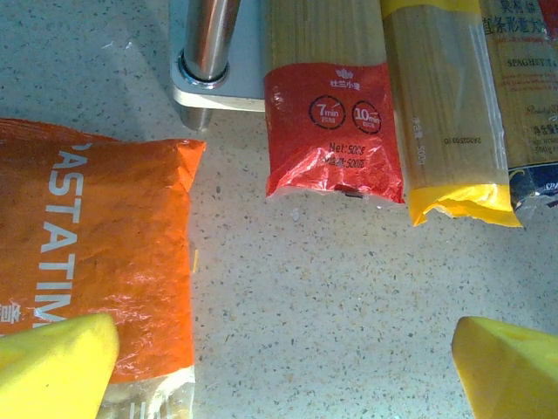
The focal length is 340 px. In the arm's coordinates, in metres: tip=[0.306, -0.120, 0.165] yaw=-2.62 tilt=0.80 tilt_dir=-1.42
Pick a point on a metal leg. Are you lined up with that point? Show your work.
Metal leg: pixel (212, 17)
Going straight down, the gripper lands at: (207, 313)
Error right in the image ≈ -0.021 m
Error up in the image ≈ 0.133 m
Image right, in the arm's axes = (cos(yaw), sin(yaw)) = (cos(-2.62), sin(-2.62)) = (-0.867, -0.498)
Image up, in the arm's axes = (-sin(yaw), cos(yaw)) = (0.498, -0.867)
Move = error right * image right + error up * image up = -0.021 * (-0.867, -0.498) + 0.133 * (0.498, -0.867) = (0.084, -0.105) m
Target = tip + move = (0.306, -0.120) + (0.084, -0.105) = (0.390, -0.225) m
Distance to move = sqrt(0.084^2 + (-0.105)^2) = 0.134 m
Lined up (within 0.02 m)? 0.134 >= 0.02, so no
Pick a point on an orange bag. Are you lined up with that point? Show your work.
Orange bag: pixel (93, 207)
Going straight down, the gripper lands at: (207, 313)
Error right in the image ≈ -0.071 m
Error up in the image ≈ 0.057 m
Image right, in the arm's axes = (cos(yaw), sin(yaw)) = (cos(-2.62), sin(-2.62)) = (-0.867, -0.498)
Image up, in the arm's axes = (-sin(yaw), cos(yaw)) = (0.498, -0.867)
Move = error right * image right + error up * image up = -0.071 * (-0.867, -0.498) + 0.057 * (0.498, -0.867) = (0.090, -0.014) m
Target = tip + move = (0.306, -0.120) + (0.090, -0.014) = (0.396, -0.134) m
Distance to move = sqrt(0.090^2 + (-0.014)^2) = 0.091 m
Lined up (within 0.02 m)? 0.091 >= 0.02, so no
